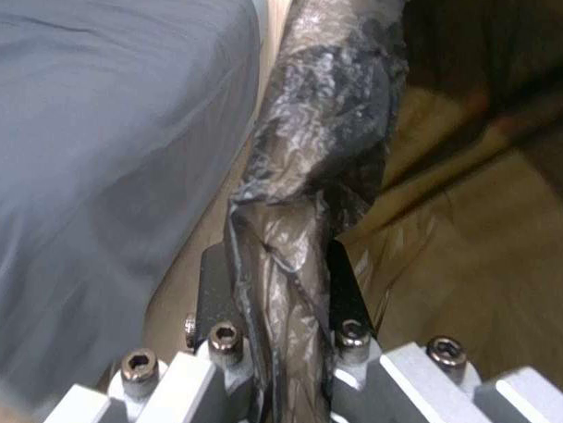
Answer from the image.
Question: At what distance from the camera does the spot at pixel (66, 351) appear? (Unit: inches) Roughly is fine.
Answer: 17 in.

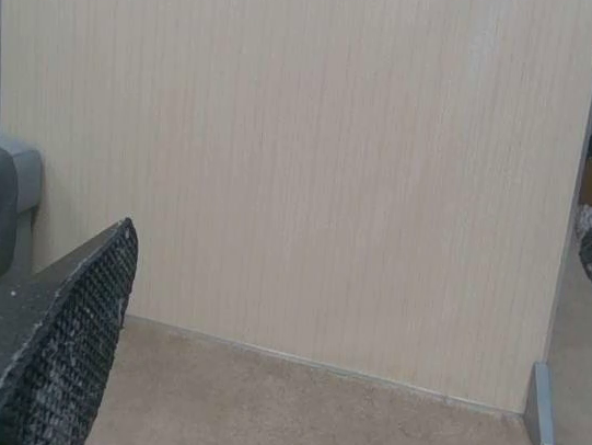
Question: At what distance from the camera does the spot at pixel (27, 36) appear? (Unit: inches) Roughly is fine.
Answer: 43 in.

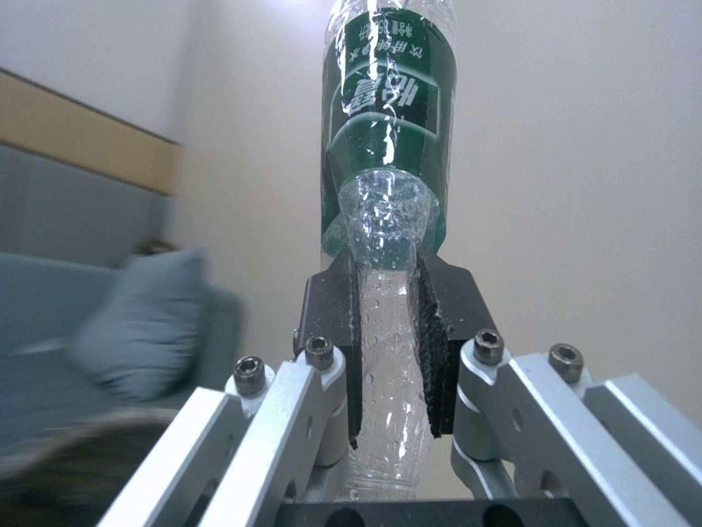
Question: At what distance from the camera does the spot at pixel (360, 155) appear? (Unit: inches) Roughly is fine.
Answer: 5 in.

